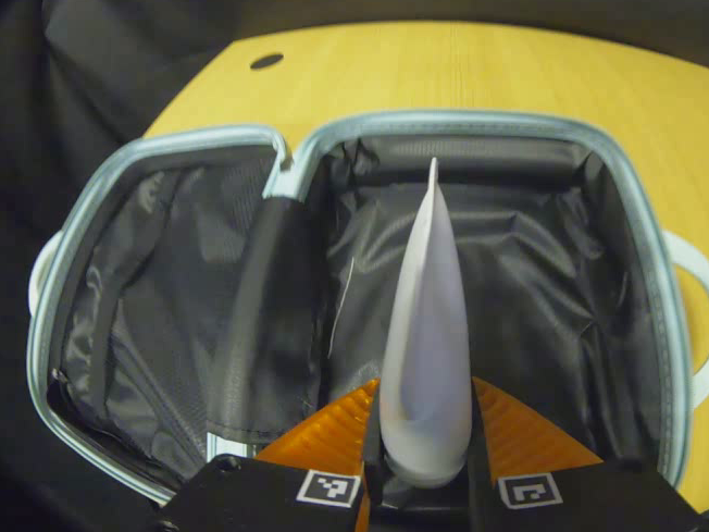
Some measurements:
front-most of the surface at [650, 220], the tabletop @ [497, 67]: the surface at [650, 220]
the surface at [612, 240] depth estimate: 17.7 centimeters
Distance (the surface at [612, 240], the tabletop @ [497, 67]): 32.3 centimeters
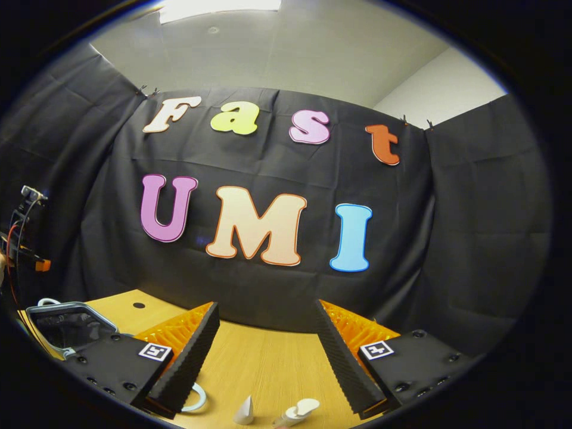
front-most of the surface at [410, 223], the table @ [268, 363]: the table @ [268, 363]
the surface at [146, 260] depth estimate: 65.8 centimeters
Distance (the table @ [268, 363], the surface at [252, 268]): 42.6 centimeters
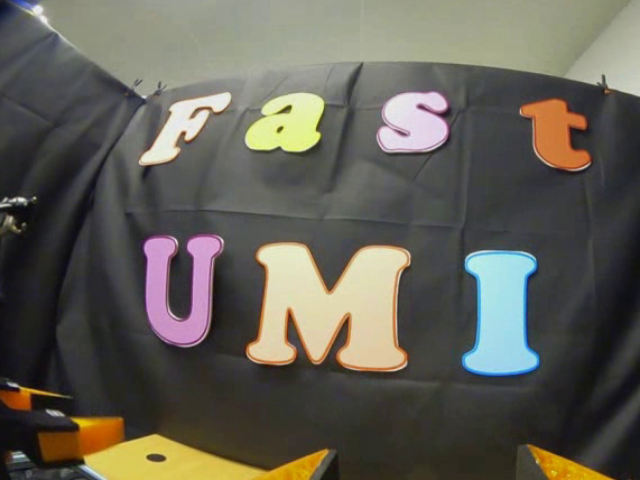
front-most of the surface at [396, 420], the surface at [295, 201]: the surface at [396, 420]
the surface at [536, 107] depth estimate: 89.6 centimeters
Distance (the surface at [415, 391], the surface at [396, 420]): 8.7 centimeters
